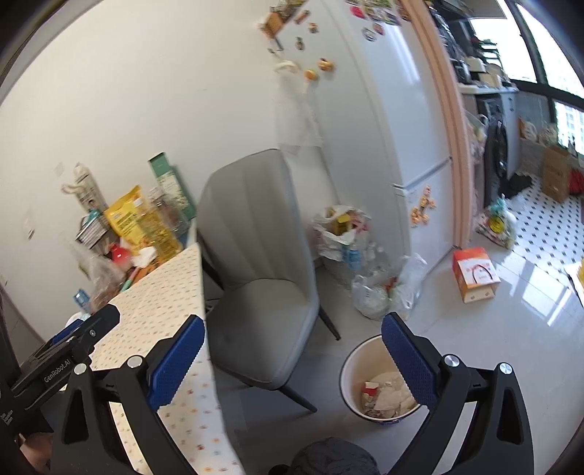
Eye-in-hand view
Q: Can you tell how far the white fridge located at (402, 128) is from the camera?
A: about 25.7 inches
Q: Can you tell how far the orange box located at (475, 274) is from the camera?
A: about 31.7 inches
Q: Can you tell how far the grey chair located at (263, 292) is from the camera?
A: about 32.8 inches
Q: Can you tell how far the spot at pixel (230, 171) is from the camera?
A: about 31.2 inches
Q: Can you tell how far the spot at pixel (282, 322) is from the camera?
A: about 26.8 inches
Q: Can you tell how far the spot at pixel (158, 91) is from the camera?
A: about 28.6 inches
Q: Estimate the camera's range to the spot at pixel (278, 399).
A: about 33.9 inches
